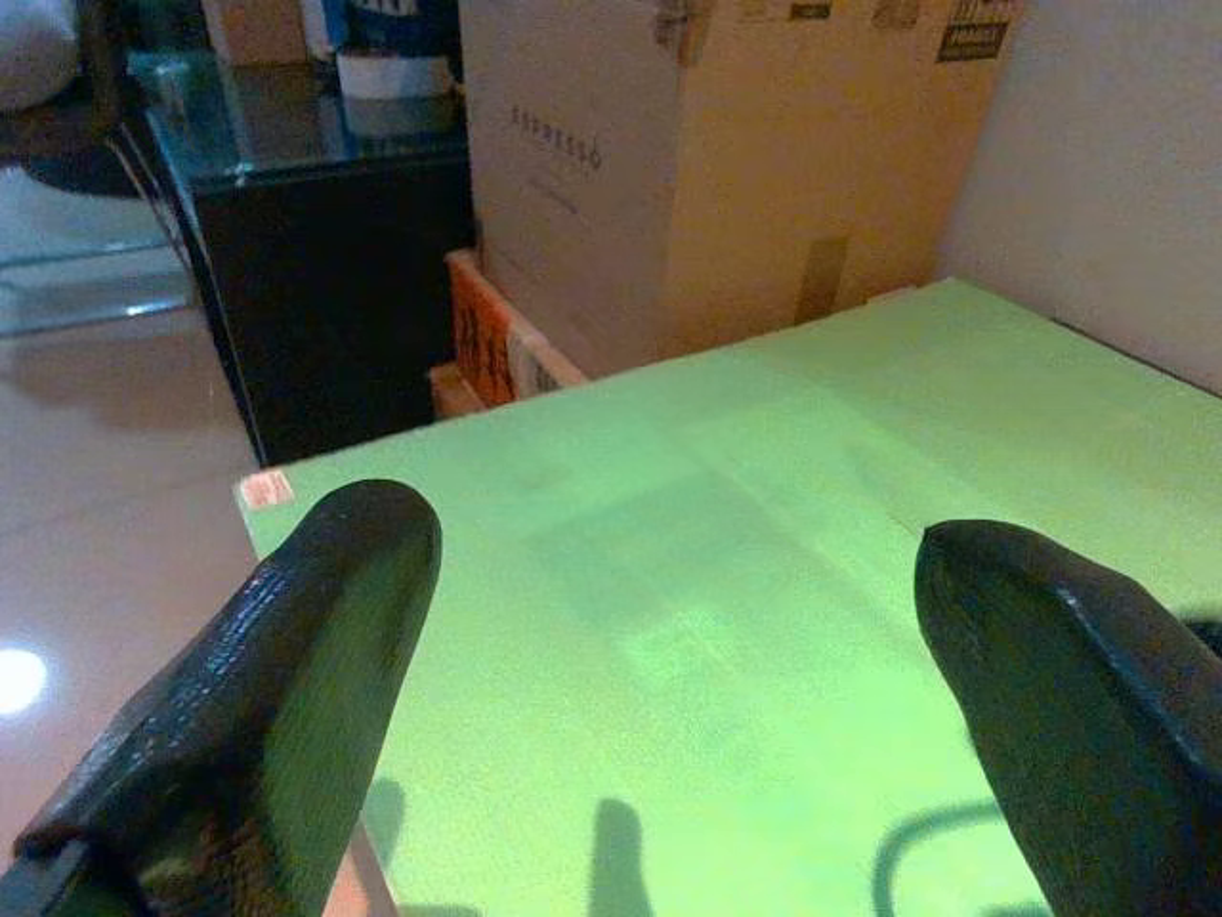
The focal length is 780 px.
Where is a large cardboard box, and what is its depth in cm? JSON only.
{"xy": [707, 172], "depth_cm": 50.6}
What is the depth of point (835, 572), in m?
0.375
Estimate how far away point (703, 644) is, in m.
0.333
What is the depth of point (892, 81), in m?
0.548
